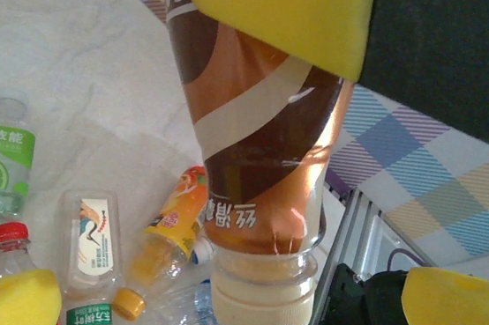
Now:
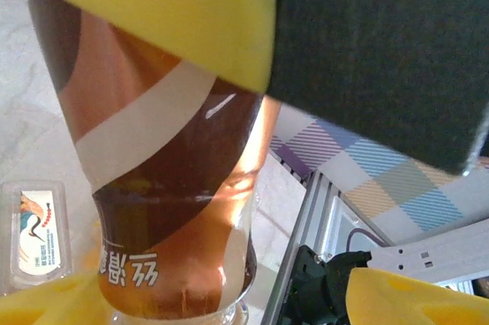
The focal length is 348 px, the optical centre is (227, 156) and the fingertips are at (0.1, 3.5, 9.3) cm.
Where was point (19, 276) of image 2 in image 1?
[78, 275]
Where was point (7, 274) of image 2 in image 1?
[67, 273]
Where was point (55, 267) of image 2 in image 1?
[108, 269]
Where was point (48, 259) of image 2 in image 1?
[102, 261]
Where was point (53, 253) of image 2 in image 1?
[107, 256]
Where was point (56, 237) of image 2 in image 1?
[109, 242]
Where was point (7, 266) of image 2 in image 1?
[67, 266]
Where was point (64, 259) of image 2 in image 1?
[116, 262]
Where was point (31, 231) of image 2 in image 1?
[88, 235]
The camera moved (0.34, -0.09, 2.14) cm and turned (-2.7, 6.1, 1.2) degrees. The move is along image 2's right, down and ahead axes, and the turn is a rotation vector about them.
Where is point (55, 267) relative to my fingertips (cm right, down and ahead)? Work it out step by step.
In image 1: (108, 269)
Lens distortion: small, but the shift is too small to rely on once the turn is undone
Estimated depth ≈ 29.7 cm
Right of the camera ≈ -14.9 cm
Down from the camera ≈ 9.6 cm
Offset = (right, down, depth) − fingertips = (-14.9, 9.6, 29.7) − (0.1, 3.5, 9.3) = (-15.0, 6.1, 20.4) cm
Is that point where the fingertips would close? no
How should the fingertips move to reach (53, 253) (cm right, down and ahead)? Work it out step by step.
In image 1: (107, 256)
Lens distortion: small
With the camera's turn undone = (107, 256) rotated by (2.7, -6.1, -1.2) degrees = (68, 245)
Parallax in x = 68 − 53 = 15 px
Pixels from centre = 68 − 227 = -159 px
Depth = (focal length × move right − pixels from centre × move ahead) / parallax = (348 × 0.34 − (-159) × 2.14) / 15 = (118.32 − (-340.26)) / 15 = 458.58 / 15 = 30.6 cm
Right of the camera ≈ -15.6 cm
Down from the camera ≈ 8.6 cm
Offset = (right, down, depth) − fingertips = (-15.6, 8.6, 30.6) − (0.1, 3.5, 9.3) = (-15.7, 5.1, 21.3) cm
Is that point where the fingertips would close? no
